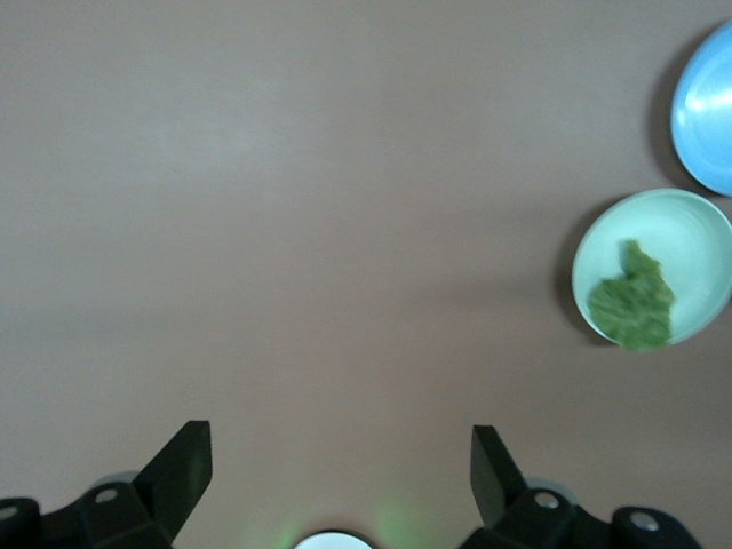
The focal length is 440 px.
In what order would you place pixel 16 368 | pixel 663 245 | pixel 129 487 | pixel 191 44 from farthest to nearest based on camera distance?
1. pixel 16 368
2. pixel 663 245
3. pixel 191 44
4. pixel 129 487

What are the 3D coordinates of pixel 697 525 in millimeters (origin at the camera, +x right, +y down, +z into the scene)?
(488, 367, 657)

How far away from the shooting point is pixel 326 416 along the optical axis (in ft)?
2.051

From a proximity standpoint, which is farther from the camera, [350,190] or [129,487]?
[350,190]

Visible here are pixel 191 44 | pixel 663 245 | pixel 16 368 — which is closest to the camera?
pixel 191 44

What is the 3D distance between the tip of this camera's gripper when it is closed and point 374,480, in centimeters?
54.0

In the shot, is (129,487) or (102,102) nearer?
(129,487)

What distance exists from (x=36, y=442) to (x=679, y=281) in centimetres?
92.0

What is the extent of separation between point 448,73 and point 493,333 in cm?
32.7

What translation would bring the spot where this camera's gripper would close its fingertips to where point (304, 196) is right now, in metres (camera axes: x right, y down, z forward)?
(-0.070, -0.165, 0.383)

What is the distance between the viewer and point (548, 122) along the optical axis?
52.0 centimetres

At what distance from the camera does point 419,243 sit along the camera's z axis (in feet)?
1.835

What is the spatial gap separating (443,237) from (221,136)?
297mm

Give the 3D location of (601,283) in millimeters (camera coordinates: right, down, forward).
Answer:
(293, 5, 558)

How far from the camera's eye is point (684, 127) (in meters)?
0.505

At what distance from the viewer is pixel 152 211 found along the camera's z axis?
557 mm

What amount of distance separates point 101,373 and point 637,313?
28.61 inches

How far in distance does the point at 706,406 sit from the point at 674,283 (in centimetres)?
19.5

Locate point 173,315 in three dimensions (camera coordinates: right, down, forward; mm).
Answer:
(-263, 48, 591)

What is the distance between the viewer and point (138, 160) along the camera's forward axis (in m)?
0.542

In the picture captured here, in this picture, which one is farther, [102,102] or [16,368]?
[16,368]

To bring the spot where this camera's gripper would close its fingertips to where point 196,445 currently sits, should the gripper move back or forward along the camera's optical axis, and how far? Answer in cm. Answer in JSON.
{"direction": "back", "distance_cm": 2.5}

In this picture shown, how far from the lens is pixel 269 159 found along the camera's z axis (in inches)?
21.15

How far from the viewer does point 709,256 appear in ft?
1.789

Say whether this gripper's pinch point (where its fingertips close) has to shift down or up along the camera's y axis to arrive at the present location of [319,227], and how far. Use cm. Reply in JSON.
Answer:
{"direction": "up", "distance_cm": 12.8}

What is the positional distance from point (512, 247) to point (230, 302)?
0.372 m

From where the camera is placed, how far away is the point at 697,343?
58.7 centimetres
